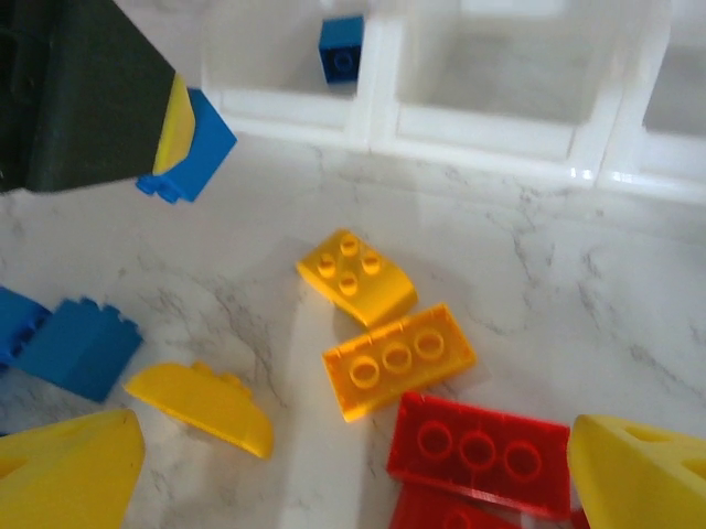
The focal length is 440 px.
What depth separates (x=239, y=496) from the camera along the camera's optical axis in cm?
18.6

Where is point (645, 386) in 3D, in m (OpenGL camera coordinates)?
(0.126, -0.051, -0.185)

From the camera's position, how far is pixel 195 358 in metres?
0.226

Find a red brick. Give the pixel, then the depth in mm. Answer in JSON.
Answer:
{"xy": [480, 452], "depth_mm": 163}

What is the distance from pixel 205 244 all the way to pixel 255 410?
0.407ft

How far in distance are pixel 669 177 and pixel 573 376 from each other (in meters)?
0.104

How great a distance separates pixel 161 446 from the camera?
0.203 metres

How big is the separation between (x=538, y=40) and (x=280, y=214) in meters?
0.239

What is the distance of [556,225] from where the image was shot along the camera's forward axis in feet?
0.778

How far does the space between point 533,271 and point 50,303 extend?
28.1cm

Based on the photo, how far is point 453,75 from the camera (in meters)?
0.319

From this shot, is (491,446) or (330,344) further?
(330,344)

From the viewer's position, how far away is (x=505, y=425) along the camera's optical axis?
0.545ft

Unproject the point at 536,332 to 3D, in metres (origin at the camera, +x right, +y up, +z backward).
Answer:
(0.087, -0.031, -0.206)

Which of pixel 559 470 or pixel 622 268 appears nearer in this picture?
pixel 559 470

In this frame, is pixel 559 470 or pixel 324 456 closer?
pixel 559 470

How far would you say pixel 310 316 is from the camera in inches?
9.04

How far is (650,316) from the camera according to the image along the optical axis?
20.1 centimetres
